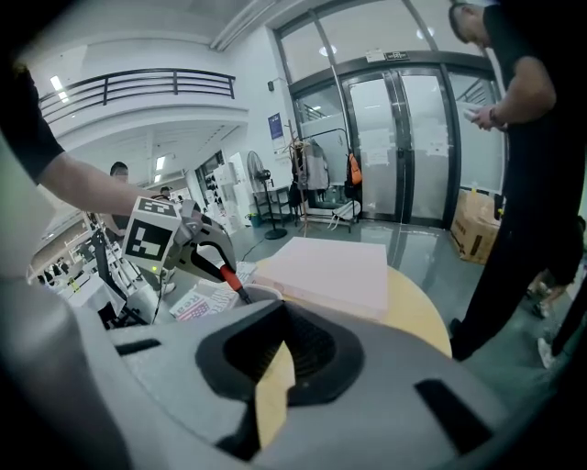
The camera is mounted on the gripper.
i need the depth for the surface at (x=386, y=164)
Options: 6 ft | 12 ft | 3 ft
6 ft
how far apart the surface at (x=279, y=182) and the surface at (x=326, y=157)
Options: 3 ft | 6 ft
3 ft
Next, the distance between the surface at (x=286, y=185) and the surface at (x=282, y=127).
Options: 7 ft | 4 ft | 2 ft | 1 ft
4 ft
